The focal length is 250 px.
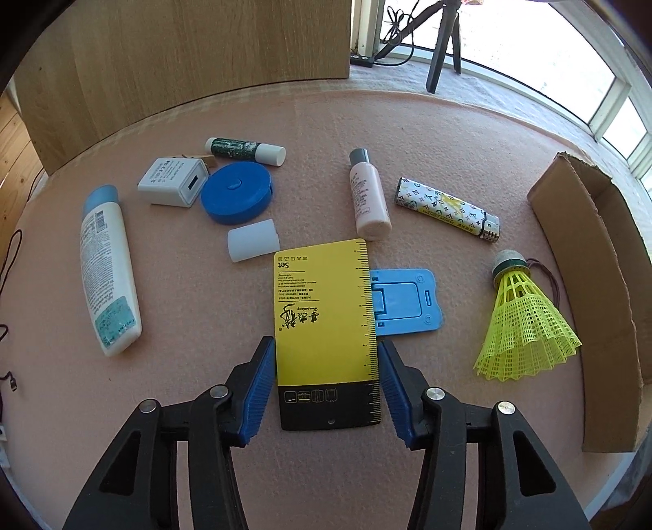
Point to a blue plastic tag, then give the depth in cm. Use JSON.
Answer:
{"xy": [408, 302], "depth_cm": 13.1}

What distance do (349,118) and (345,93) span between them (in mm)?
60

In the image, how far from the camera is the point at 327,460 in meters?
0.10

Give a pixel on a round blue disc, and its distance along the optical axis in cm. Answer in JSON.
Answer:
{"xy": [237, 198], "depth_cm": 14.6}

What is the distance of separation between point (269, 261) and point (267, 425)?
91 mm

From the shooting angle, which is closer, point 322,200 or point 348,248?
point 348,248

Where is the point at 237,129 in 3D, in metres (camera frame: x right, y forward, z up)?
(-0.086, 0.197, 0.141)

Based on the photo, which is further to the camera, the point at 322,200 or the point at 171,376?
the point at 322,200

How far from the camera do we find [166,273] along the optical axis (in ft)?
0.46

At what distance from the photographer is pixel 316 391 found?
0.11 meters

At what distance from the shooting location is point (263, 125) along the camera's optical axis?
198 mm

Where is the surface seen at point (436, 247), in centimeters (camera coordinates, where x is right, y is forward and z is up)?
(7.0, 15.0, 2.0)

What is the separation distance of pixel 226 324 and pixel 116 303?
0.07 meters

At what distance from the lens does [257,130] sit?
19.5 centimetres

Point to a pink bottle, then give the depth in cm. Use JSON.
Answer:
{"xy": [367, 196], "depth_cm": 14.0}

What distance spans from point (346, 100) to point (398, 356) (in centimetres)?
25.4

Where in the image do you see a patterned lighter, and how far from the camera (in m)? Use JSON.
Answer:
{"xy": [446, 210], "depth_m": 0.151}

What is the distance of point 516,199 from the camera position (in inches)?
6.87

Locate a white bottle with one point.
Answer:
(108, 269)

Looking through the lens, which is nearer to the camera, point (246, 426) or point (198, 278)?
point (246, 426)

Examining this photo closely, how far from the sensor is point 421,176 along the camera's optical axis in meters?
0.17

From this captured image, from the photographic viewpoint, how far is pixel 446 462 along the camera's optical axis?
0.152 feet

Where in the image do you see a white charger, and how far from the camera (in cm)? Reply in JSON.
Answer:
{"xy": [173, 182], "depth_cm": 14.1}
